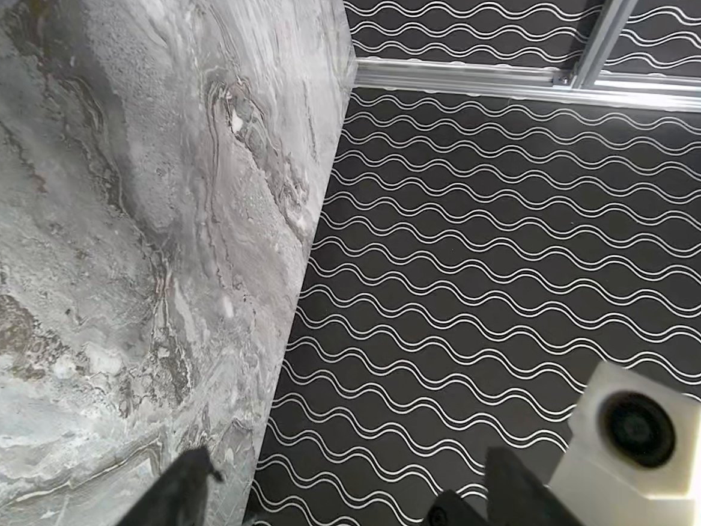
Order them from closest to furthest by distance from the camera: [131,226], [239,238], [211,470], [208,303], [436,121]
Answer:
1. [131,226]
2. [208,303]
3. [239,238]
4. [211,470]
5. [436,121]

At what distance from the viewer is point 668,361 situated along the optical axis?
54.9cm

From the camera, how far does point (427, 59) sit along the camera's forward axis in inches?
28.50

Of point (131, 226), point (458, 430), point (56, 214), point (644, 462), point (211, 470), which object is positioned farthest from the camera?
point (458, 430)

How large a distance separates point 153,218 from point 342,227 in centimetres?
43.3

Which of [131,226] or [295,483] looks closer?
[131,226]

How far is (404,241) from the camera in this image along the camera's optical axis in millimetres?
679

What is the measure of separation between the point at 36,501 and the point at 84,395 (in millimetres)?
57

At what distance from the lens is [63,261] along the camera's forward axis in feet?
0.781

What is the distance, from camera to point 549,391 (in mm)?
570

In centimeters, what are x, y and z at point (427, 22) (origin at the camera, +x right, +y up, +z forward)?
(13.0, 37.9, 64.5)

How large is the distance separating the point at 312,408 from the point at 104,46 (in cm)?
52.4

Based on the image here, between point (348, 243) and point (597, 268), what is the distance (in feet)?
1.261

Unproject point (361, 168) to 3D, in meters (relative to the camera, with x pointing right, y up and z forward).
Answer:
(0.020, 0.168, 0.739)

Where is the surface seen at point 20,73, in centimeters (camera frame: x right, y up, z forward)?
(-16.4, 8.8, 19.2)

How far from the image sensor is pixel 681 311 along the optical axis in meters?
0.562

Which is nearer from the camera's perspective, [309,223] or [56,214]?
[56,214]

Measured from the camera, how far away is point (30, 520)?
25.6 cm

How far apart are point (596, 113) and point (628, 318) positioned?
0.328 metres

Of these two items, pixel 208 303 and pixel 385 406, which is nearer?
pixel 208 303

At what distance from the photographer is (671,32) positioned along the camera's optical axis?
0.562 meters

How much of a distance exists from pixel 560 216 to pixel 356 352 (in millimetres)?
379

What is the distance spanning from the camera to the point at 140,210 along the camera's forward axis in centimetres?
28.7
